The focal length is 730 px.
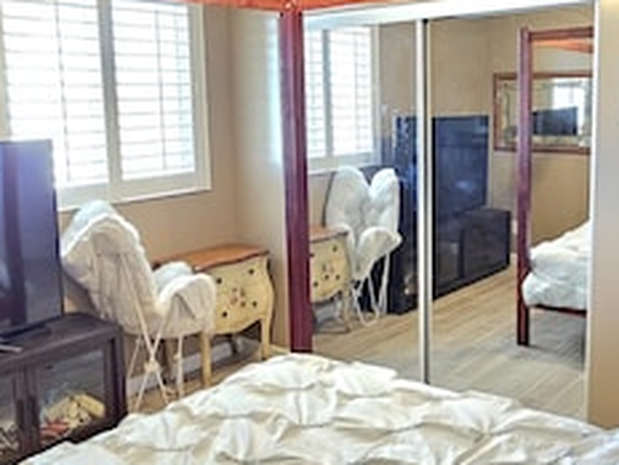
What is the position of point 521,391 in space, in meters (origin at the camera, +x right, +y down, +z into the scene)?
(1.08, 0.80, 3.67)

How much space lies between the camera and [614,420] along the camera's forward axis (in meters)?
3.14

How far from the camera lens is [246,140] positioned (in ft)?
14.2

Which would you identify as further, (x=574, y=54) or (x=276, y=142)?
(x=276, y=142)

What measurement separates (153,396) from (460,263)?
1781 millimetres

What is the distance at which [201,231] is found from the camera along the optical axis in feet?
14.0

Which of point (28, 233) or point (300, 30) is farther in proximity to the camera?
point (28, 233)

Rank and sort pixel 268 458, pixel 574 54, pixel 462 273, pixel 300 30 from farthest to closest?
1. pixel 462 273
2. pixel 574 54
3. pixel 300 30
4. pixel 268 458

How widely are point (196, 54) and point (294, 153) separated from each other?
1.79 meters

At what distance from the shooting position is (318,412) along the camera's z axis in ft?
6.55

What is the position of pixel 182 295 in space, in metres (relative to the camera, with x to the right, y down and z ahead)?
(-0.59, 0.29, 3.49)

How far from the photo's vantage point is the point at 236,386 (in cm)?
221

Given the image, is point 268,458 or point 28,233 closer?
point 268,458

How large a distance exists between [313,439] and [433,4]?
2272mm

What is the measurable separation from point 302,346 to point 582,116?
1642 millimetres

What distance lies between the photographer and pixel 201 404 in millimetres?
2108

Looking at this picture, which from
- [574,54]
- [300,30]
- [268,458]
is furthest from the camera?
[574,54]

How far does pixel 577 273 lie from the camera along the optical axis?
364 cm

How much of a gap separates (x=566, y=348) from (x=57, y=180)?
110 inches

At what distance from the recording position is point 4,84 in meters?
3.34

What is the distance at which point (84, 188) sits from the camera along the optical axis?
3679 millimetres

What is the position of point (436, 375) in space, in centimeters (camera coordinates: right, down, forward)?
(69, 76, 392)

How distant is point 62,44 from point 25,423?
5.69ft
